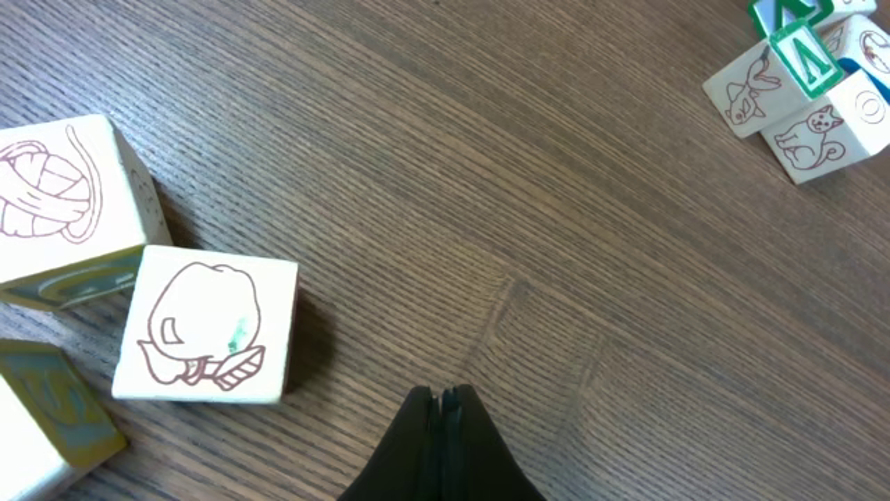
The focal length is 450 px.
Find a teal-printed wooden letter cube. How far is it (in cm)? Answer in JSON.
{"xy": [786, 71], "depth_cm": 16.6}
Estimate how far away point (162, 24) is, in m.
0.131
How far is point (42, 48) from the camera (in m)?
0.120
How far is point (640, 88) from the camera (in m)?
0.182
